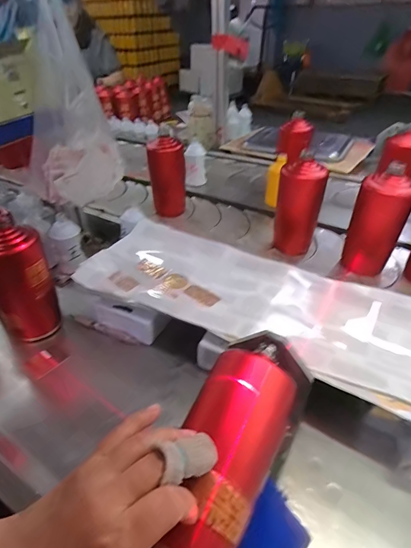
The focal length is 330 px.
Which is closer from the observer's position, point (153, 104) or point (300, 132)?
point (300, 132)

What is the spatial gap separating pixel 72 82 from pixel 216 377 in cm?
49.1

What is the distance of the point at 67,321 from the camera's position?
0.53 metres

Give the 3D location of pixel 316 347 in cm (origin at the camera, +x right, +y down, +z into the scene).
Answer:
(14.4, 9.5, 43.8)

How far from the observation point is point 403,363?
0.43m

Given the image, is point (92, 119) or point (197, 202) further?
point (197, 202)

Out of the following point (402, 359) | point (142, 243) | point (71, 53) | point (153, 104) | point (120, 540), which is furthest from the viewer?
point (153, 104)

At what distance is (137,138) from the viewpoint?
3.703 ft

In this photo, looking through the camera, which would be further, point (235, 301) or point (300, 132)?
point (300, 132)

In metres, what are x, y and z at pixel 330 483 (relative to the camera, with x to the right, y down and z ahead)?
(0.132, 0.222, 0.362)

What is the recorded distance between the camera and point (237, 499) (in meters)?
0.25

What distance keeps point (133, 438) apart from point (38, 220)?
1.724ft

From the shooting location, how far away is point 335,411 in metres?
0.42

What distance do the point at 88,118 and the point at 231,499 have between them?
530 mm

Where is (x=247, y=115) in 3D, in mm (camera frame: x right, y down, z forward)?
(166, -631, 1294)

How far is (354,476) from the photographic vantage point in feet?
1.21

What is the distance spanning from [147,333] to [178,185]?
39.0 centimetres

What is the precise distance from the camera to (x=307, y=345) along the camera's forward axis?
43.7 centimetres

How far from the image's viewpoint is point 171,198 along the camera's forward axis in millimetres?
752

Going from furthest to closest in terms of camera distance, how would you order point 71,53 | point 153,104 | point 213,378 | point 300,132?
point 153,104 > point 300,132 > point 71,53 > point 213,378

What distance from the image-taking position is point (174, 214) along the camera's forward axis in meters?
0.78

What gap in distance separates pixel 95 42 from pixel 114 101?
64.6cm

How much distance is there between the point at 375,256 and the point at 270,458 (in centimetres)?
43.0
